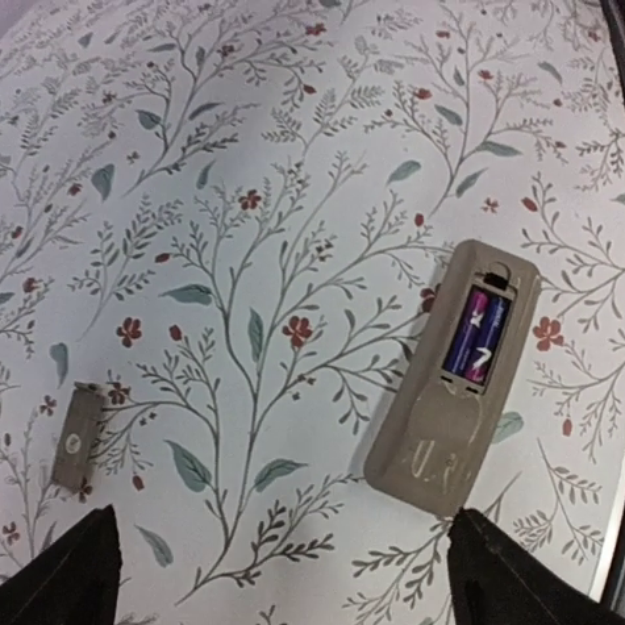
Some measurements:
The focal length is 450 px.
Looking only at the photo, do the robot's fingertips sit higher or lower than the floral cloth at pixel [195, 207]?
lower
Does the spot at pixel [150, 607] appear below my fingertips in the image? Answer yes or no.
yes
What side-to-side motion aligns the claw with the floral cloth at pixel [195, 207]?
left by 0.055 metres
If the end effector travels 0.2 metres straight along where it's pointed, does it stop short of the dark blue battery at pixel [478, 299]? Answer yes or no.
no
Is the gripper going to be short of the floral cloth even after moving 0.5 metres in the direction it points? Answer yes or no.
no
